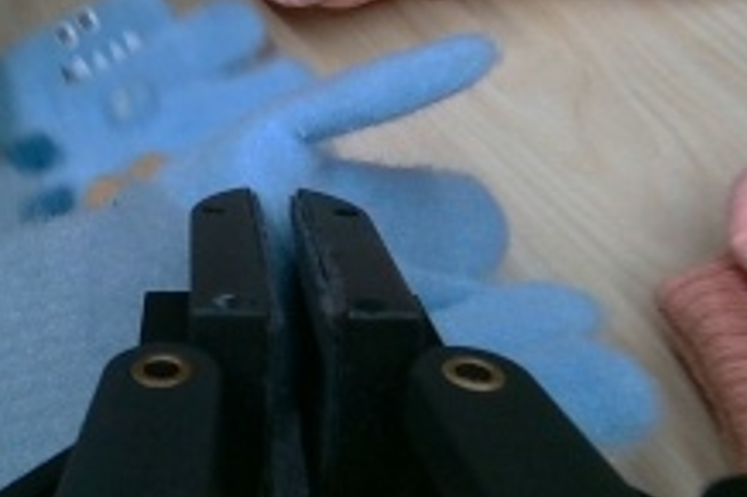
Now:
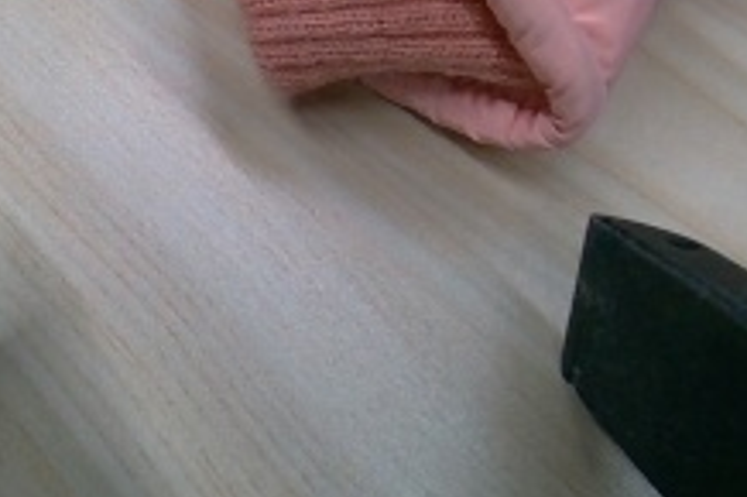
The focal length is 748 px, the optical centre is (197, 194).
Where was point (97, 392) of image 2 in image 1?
out of view
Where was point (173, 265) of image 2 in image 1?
out of view
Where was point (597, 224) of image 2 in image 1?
on the gripper
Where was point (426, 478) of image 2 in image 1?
out of view
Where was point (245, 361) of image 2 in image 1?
out of view
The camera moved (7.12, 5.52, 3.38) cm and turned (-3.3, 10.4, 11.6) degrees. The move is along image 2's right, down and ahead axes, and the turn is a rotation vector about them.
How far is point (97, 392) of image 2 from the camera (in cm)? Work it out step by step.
Match in image 1: out of view, so can't triangulate
Depth ≈ 10.1 cm
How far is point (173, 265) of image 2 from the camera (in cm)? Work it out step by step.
Match in image 1: out of view, so can't triangulate
Depth ≈ 11.0 cm
